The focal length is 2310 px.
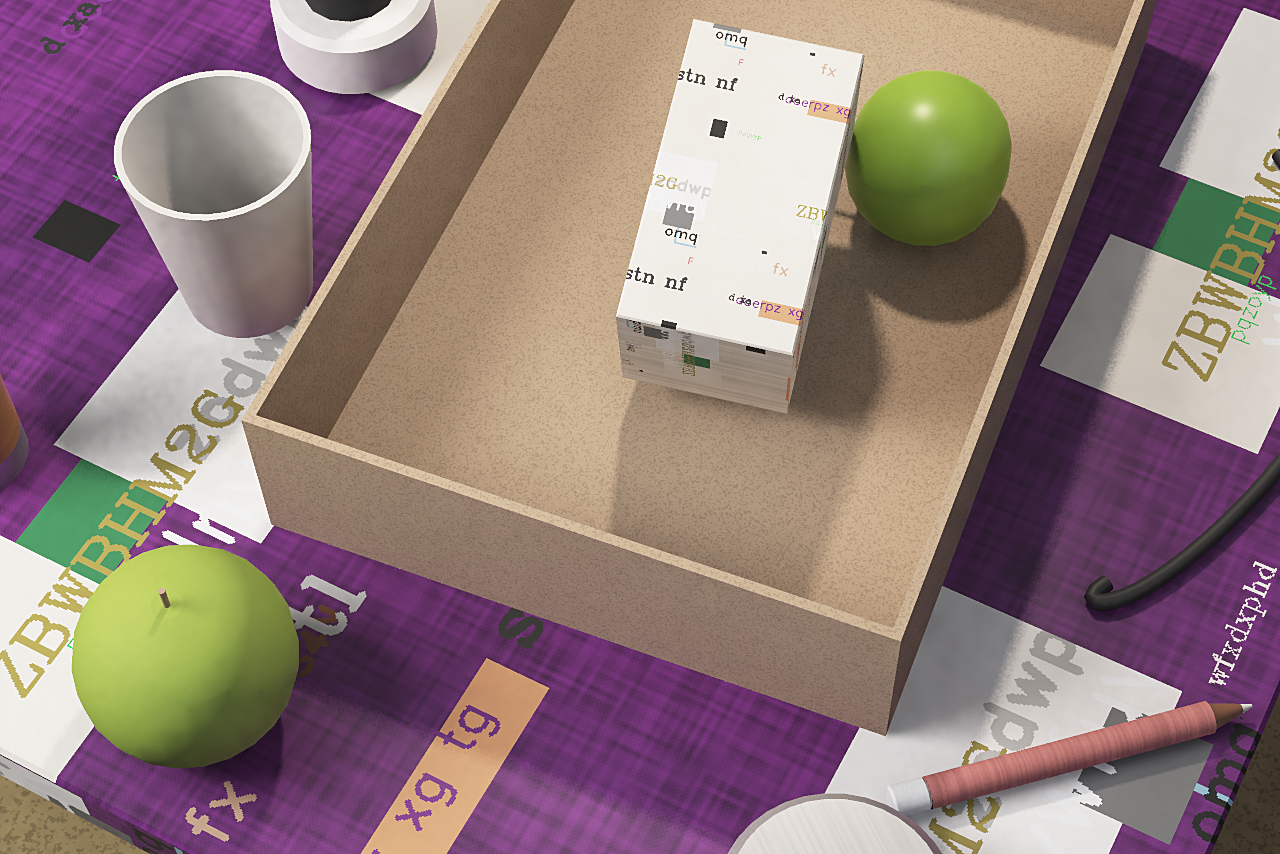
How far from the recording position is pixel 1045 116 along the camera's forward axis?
3.416ft

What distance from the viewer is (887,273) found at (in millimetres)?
993

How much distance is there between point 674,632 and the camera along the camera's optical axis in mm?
873

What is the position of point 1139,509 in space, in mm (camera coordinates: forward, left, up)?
(929, -200, -33)

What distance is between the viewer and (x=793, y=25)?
107.5 centimetres

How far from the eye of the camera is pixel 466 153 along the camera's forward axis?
3.304ft

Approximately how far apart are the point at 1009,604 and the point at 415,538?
0.765 feet

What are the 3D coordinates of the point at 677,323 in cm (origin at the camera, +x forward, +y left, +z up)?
(87.0, -1.4, 3.9)

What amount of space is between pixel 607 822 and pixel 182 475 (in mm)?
233

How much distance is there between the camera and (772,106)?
895mm

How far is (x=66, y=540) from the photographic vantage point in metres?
0.930

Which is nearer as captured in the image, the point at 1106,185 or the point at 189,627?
the point at 189,627

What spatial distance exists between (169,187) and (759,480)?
0.275 metres

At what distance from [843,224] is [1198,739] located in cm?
27.6

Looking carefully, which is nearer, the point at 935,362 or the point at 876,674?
the point at 876,674

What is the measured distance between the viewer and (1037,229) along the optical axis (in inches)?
39.58

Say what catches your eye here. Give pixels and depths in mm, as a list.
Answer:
- box (738, 215): 883 mm
- marker (1060, 757): 856 mm

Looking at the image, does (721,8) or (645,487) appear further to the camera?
(721,8)
